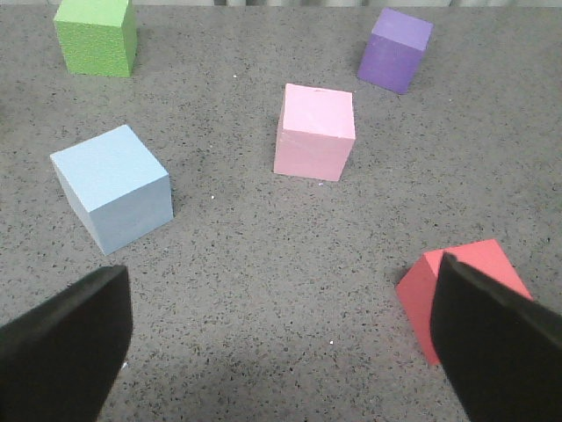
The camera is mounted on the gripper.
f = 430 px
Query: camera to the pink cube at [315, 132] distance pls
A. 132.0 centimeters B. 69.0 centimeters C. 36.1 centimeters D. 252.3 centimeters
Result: C.
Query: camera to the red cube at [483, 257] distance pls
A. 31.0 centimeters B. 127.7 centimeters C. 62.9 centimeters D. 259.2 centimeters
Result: A.
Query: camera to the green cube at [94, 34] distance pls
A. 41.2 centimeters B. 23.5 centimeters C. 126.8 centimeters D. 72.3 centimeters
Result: A.
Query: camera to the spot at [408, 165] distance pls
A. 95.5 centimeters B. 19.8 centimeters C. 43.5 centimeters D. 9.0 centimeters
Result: C.
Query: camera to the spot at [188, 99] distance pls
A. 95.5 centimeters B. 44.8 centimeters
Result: B.
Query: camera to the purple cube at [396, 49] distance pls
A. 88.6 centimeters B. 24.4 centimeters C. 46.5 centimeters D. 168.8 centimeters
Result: C.
